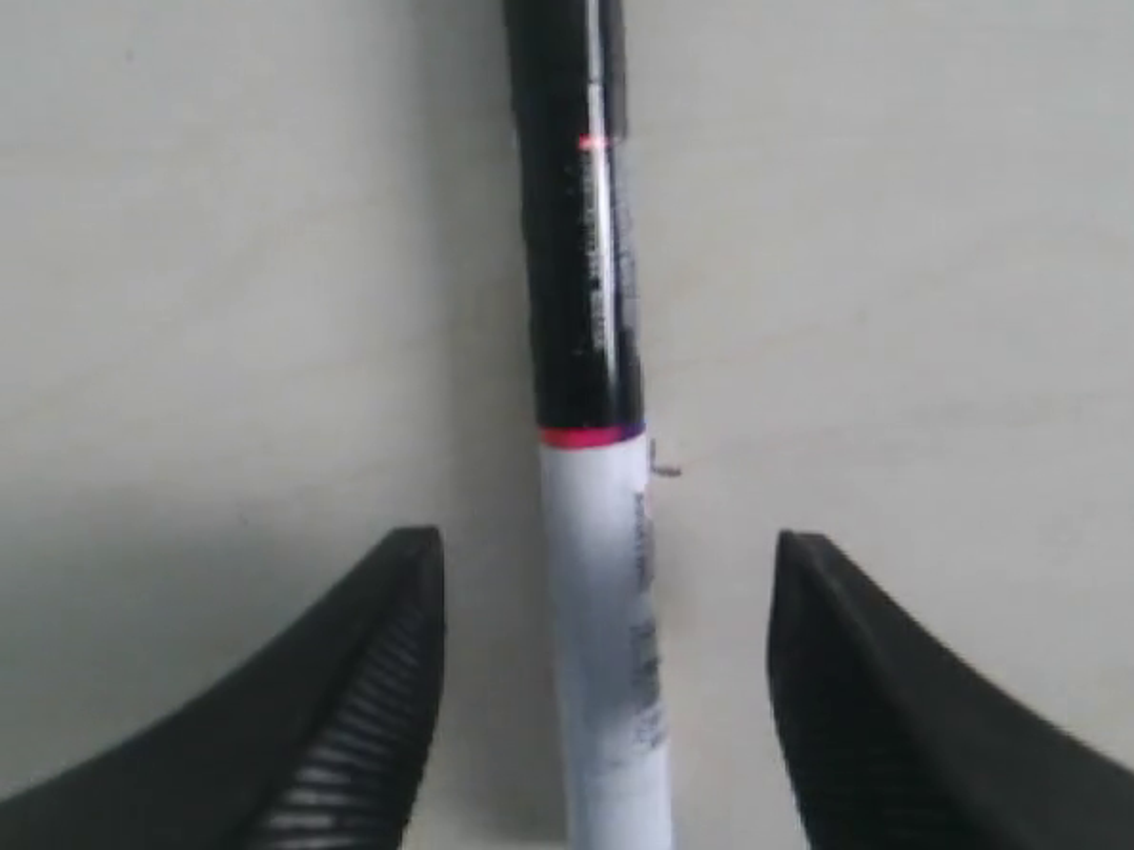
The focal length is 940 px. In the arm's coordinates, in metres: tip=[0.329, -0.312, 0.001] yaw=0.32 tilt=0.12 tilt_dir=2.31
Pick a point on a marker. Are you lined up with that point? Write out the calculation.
Marker: pixel (591, 507)
Spot straight below the gripper: (619, 600)
Error right in the picture: about -0.003 m
Error up in the picture: about 0.013 m
Picture right, in the arm's axes = (cos(yaw), sin(yaw)) = (cos(0.32), sin(0.32)) = (0.949, 0.315)
Picture up, in the arm's axes = (-sin(yaw), cos(yaw)) = (-0.315, 0.949)
Move = error right * picture right + error up * picture up = -0.003 * (0.949, 0.315) + 0.013 * (-0.315, 0.949) = (-0.007, 0.011) m
New position = tip + move = (0.329, -0.312) + (-0.007, 0.011) = (0.322, -0.301) m
Length of the move = sqrt((-0.007)^2 + 0.011^2) = 0.013 m
Lined up (within 0.02 m)? 0.013 < 0.02, so yes
